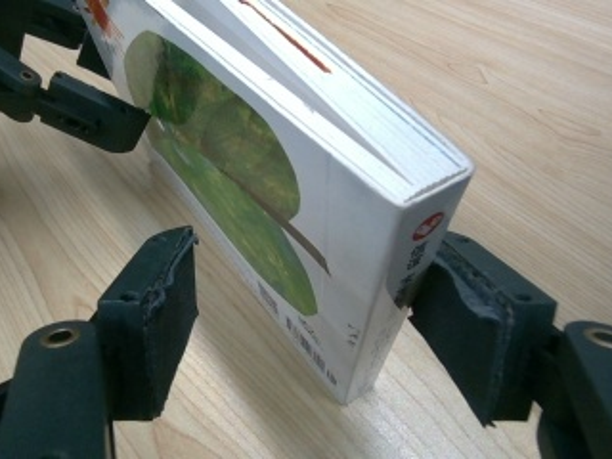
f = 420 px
Point <423, 178> is less than 4 cm from camera, true? Reply YES or NO.
=> NO.
Depth order question: does point <27, 284> come after point <576, 83> going away from the camera? Reply YES or NO.
=> NO.
Length of the straight line joining point <253, 285> and point <27, 284>? [centimetres]
=> Around 11.6 cm.
Give me the range from the camera to point <253, 285>. [centimetres]
=> Around 18.8 cm.
